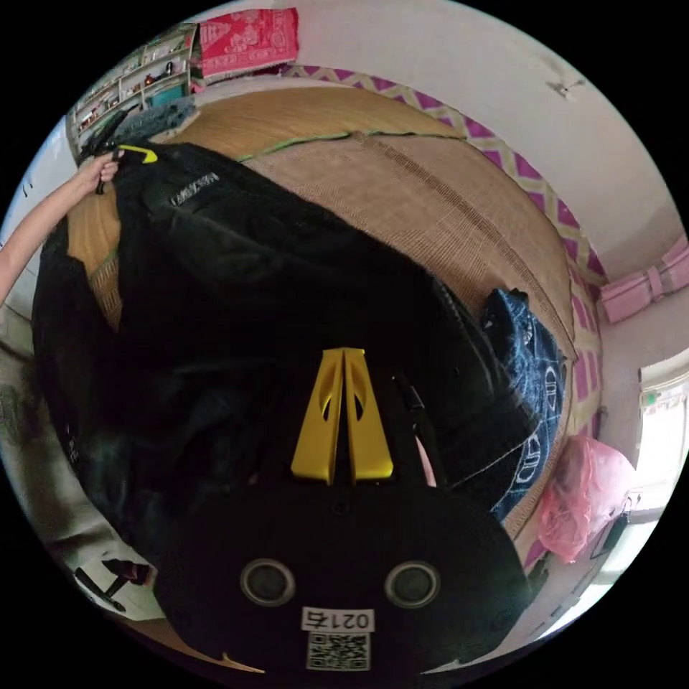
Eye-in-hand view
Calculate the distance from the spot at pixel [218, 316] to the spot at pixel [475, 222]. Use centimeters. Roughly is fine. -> Close to 71 centimeters.
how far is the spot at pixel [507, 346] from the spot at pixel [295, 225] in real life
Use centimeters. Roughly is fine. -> approx 41 centimeters
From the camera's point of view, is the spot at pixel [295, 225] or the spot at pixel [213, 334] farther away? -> The spot at pixel [295, 225].
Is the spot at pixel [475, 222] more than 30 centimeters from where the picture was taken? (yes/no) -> Yes
